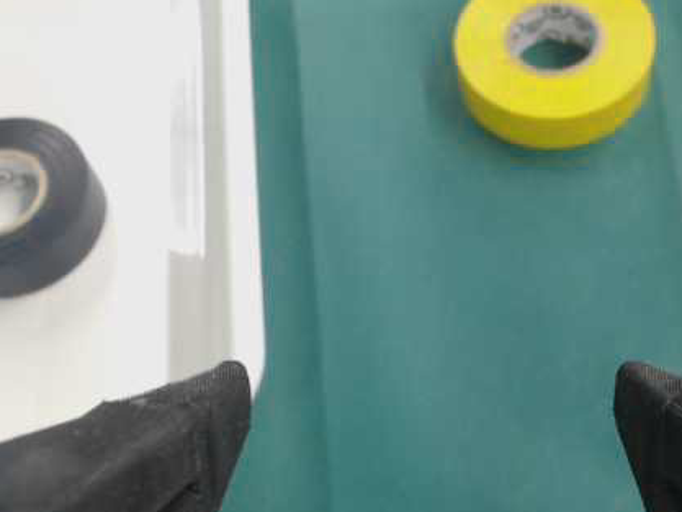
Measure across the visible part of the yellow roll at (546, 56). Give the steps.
Actual span: about 7.3 cm
Opposite edges: (455, 56), (653, 56)
Apparent span = 653 - 455 = 198 px
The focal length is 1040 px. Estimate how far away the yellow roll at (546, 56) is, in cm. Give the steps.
Depth = focal length * actual span / apparent span = 1040 * 7.3 / 198 = 38.3 cm
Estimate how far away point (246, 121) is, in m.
0.356
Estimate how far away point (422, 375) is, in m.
0.353
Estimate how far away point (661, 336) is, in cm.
35.2
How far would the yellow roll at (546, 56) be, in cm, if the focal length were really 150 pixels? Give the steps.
Depth = focal length * actual span / apparent span = 150 * 7.3 / 198 = 5.5 cm
